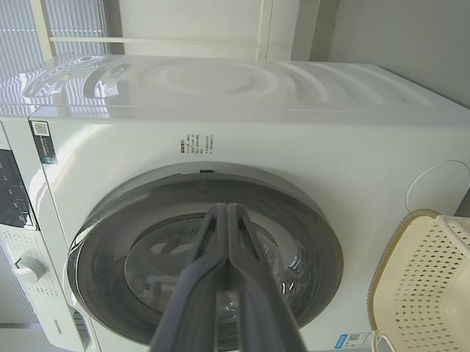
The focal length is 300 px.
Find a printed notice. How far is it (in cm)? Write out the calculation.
Position in the image: (197, 144)
Edges: (179, 144), (213, 144)
Apparent size = 213 − 179 = 34 px
Physical size ≈ 4.7 cm
Distance from the camera = focal length × physical size ÷ apparent size = 300 × 4.7 ÷ 34 = 41.5 cm
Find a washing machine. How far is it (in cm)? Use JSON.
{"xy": [117, 140], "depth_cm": 40.7}
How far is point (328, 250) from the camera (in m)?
0.46
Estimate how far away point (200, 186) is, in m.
0.40
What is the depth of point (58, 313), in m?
0.60
